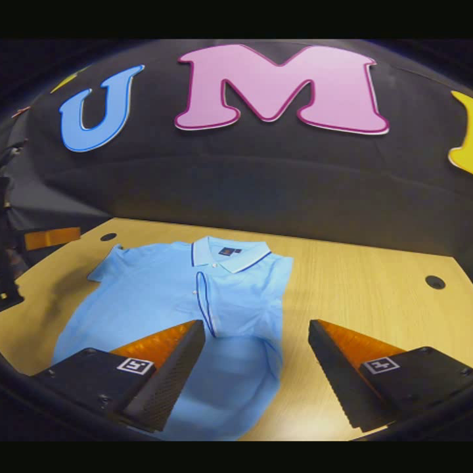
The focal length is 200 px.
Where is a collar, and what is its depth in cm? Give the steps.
Position in the image: (247, 258)
Endpoints: (191, 251), (262, 259)
Apparent span = sqrt((262 - 191)^2 + (259 - 251)^2) = 71 px
True span: about 16.3 cm
Depth = focal length * true span / apparent span = 200 * 16.3 / 71 = 45.9 cm
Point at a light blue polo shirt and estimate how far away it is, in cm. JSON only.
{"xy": [215, 280], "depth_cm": 36.5}
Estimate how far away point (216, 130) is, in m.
0.315
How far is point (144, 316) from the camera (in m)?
0.276
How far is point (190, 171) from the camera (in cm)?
41.2
